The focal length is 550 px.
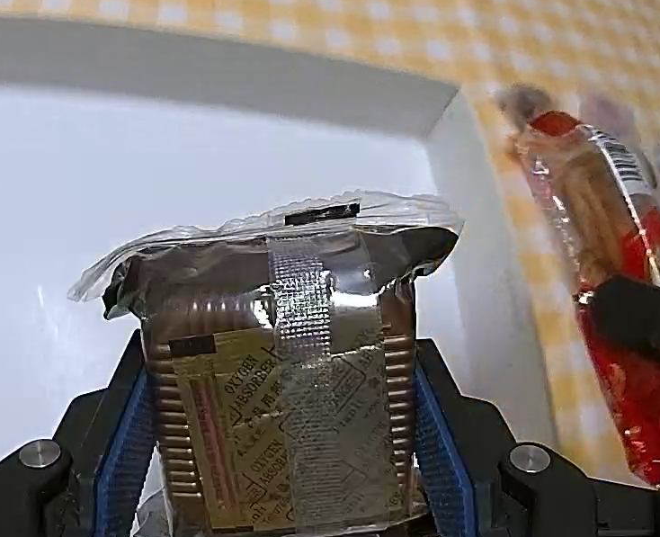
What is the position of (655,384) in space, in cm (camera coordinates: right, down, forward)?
(10.5, 4.0, 16.3)

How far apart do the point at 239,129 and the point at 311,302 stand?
0.21 m

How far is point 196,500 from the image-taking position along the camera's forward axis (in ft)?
0.34

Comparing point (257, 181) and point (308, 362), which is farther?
point (257, 181)

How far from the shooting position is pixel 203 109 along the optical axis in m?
0.29

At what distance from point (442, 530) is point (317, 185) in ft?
0.73

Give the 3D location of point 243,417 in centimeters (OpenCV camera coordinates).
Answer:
(-1.5, 2.7, 10.3)

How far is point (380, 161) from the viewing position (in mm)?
308

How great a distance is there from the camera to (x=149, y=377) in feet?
0.33

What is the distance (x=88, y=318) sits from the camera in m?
0.24

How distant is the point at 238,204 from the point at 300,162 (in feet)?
0.13

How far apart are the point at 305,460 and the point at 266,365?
2.0cm

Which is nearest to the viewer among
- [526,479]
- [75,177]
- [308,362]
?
[526,479]

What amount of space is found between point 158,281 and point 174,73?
0.21 m

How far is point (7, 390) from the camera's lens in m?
0.22

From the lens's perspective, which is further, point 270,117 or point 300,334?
point 270,117

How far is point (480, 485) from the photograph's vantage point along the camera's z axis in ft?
0.25

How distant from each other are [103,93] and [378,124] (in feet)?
0.49

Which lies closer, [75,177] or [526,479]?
[526,479]

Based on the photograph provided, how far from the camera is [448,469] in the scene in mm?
85

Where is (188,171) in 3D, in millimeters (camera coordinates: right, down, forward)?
(-69, -47, 276)

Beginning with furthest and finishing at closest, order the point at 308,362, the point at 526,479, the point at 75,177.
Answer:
the point at 75,177
the point at 308,362
the point at 526,479

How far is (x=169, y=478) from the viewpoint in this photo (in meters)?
0.10
